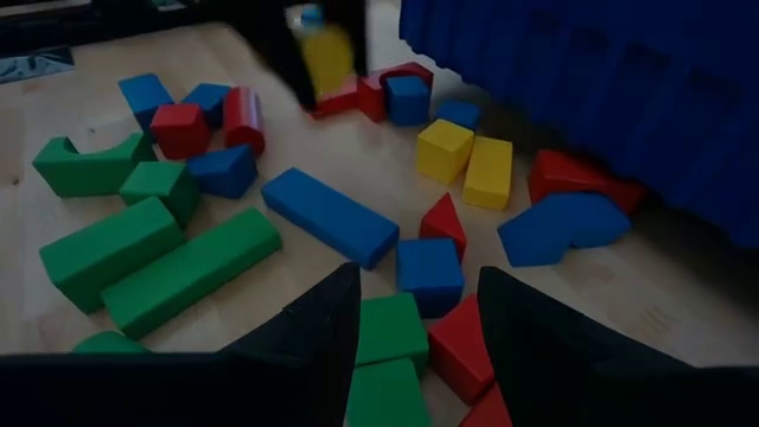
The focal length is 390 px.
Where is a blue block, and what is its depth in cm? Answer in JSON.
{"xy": [359, 233], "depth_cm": 22.4}
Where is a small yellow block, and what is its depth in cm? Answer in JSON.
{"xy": [446, 138], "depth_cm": 26.6}
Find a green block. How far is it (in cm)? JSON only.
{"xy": [151, 295], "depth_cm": 19.2}
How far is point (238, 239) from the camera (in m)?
0.218
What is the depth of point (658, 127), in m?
0.196
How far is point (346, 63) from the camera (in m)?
0.190
